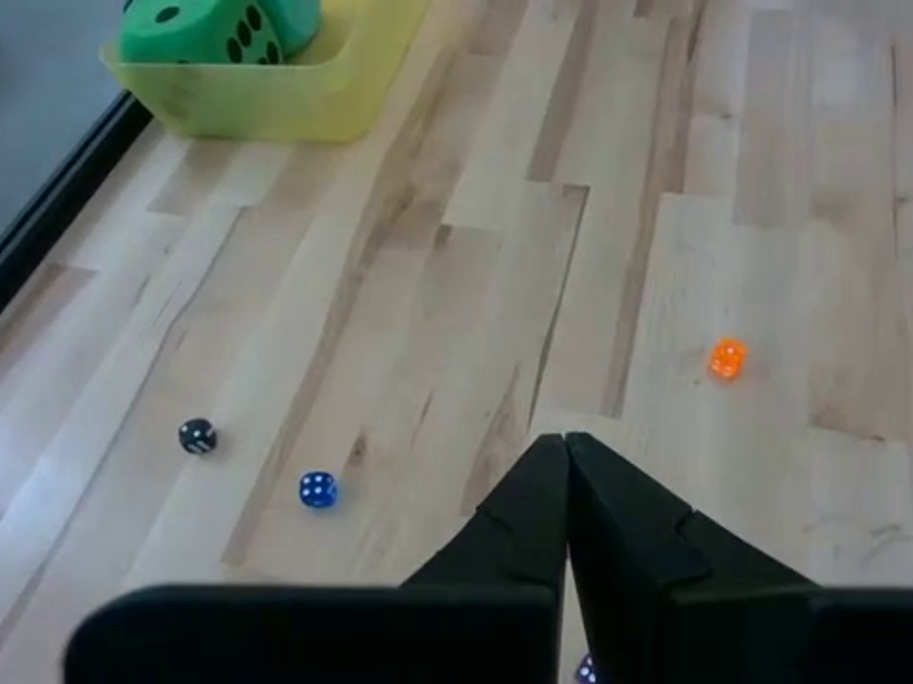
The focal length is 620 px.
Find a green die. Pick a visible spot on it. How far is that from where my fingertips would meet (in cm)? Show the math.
Where the fingertips would meet: pixel (566, 455), depth: about 11.0 cm
Green die: pixel (181, 31), depth: about 39.8 cm
Forward = object depth - fingertip depth = 39.8 - 11.0 = 28.8 cm
Right of the fingertips: about -22.4 cm
Down from the fingertips: about -22.6 cm
Total distance = sqrt(forward^2 + right^2 + down^2) = sqrt(28.8^2 + (-22.4)^2 + (-22.6)^2) = 42.9 cm
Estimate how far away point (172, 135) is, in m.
0.47
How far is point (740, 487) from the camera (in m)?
0.28
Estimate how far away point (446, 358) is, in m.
0.34
